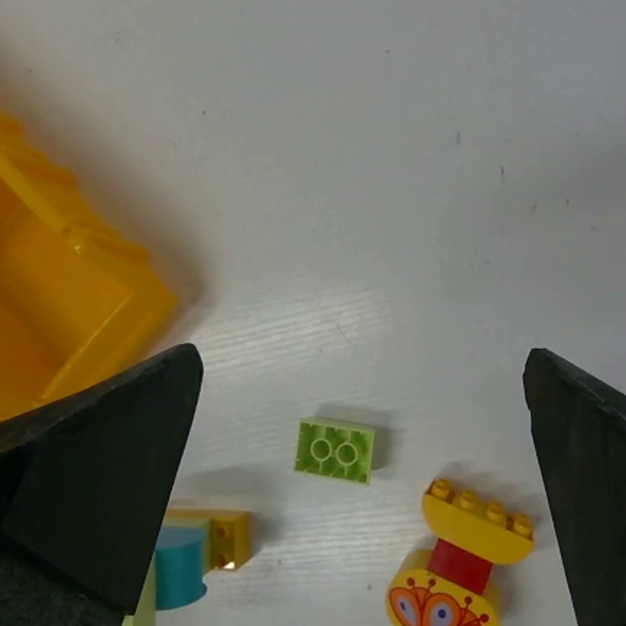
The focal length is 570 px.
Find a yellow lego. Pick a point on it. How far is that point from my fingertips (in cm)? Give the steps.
Where the fingertips would meet: pixel (359, 361), depth ≈ 14.9 cm
Yellow lego: pixel (226, 552), depth ≈ 34.3 cm
Forward = object depth − fingertip depth = 34.3 − 14.9 = 19.4 cm
Right of the fingertips ≈ -8.8 cm
Down from the fingertips ≈ 14.1 cm
Total distance = √(forward² + right² + down²) = √(19.4² + (-8.8)² + 14.1²) = 25.5 cm
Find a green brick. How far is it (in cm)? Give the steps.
Position in the image: (334, 448)
Opposite edges: (298, 445), (371, 455)
Size in pixels = √((371 − 298)² + (455 − 445)²) = 74 px
Physical size ≈ 4.5 cm
Depth = focal length × physical size ÷ size in pixels = 570 × 4.5 ÷ 74 = 34.7 cm
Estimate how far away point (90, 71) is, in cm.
43.1
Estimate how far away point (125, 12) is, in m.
0.429
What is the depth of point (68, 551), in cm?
9.1
